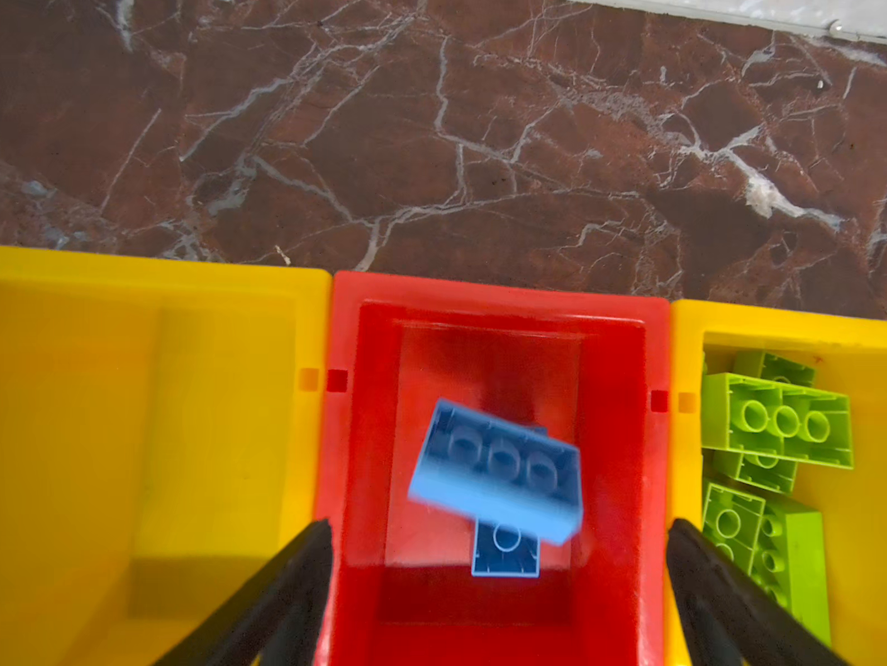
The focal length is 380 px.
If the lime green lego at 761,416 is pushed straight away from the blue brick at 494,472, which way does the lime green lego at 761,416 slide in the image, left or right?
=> Right.
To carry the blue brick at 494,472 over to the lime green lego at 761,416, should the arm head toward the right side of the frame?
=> Yes.
